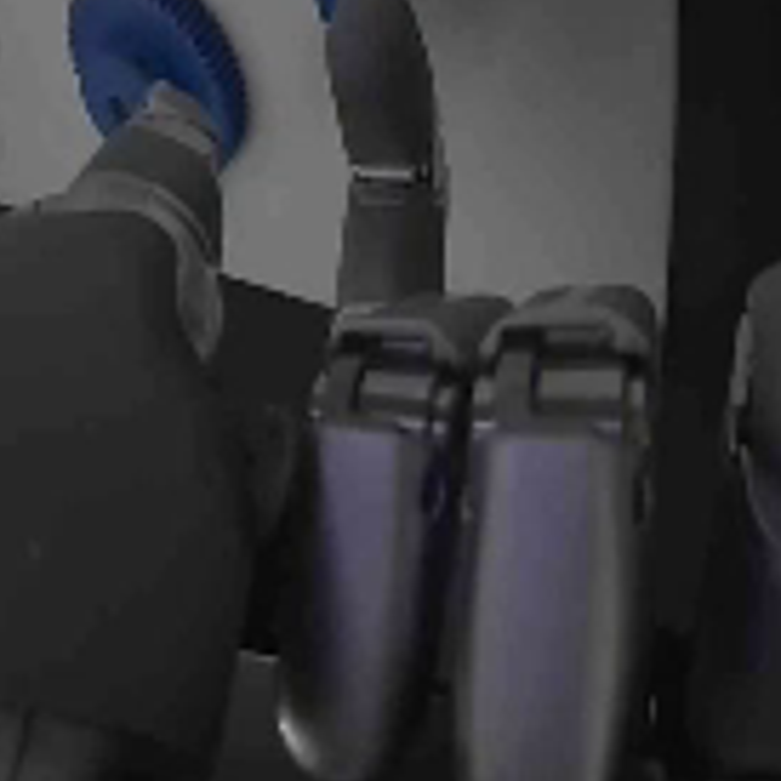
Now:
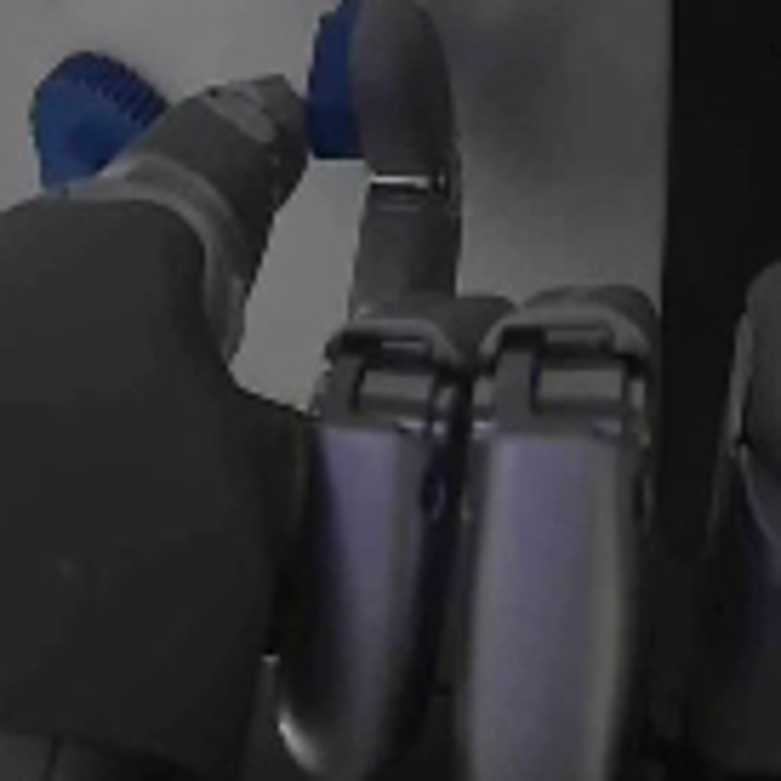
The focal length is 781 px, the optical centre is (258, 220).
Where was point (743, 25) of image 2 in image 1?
out of view
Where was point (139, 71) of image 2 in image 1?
out of view
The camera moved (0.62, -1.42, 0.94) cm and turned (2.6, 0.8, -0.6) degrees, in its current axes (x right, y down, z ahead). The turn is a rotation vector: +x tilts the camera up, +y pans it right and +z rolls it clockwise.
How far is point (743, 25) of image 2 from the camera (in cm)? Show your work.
Same point in image 1: out of view, so can't triangulate
Estimated depth ≈ 11.4 cm
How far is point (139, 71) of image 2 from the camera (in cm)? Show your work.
Same point in image 1: out of view, so can't triangulate
Estimated depth ≈ 20.5 cm
